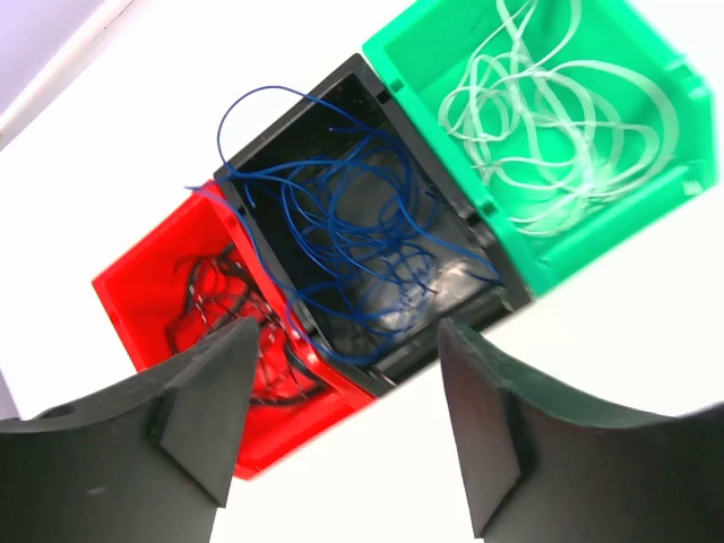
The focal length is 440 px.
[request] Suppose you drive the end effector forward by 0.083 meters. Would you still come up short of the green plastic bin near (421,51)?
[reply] yes
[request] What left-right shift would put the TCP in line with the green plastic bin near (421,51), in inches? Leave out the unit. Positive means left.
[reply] -1.6
